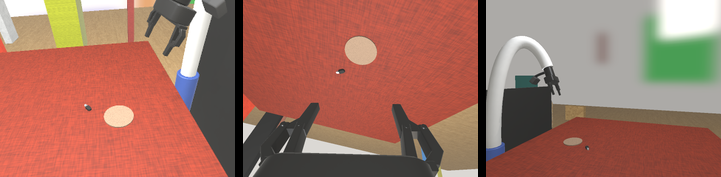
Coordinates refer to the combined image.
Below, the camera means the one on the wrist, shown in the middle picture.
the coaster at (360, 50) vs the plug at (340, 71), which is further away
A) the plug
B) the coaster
A) the plug
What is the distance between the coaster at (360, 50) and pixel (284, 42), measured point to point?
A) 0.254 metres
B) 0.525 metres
A) 0.254 metres
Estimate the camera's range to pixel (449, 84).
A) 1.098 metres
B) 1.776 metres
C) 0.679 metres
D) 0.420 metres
D) 0.420 metres
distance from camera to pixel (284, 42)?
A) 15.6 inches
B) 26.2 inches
A) 15.6 inches
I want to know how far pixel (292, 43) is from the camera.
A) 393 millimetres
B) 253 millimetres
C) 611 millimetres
A) 393 millimetres
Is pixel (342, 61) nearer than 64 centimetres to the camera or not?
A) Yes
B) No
A) Yes
